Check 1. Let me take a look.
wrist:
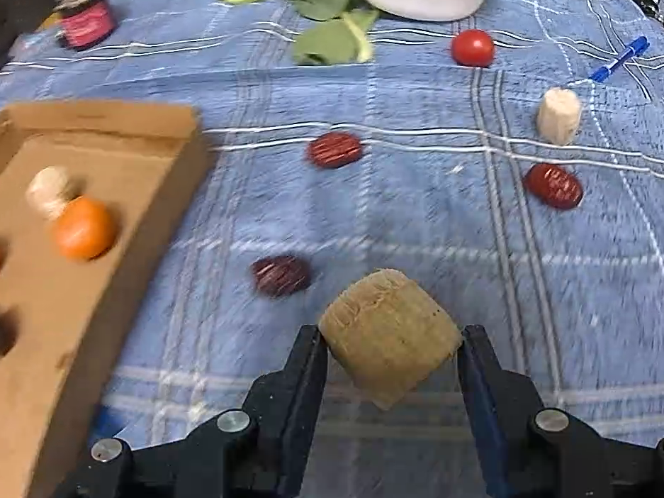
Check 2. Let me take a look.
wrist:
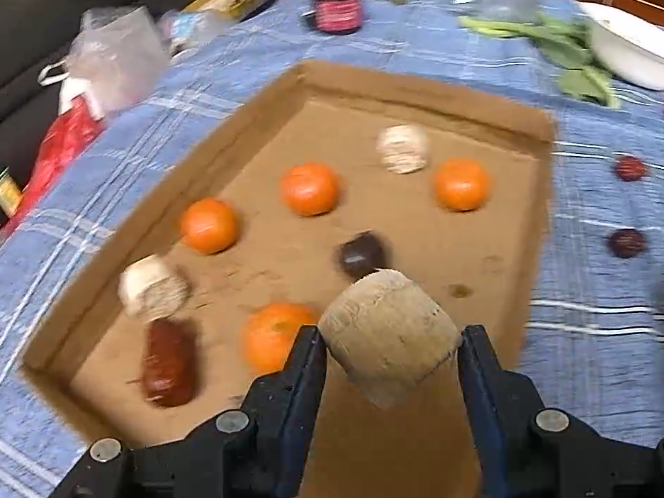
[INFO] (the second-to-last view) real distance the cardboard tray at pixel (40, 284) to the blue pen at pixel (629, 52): 47.5 cm.
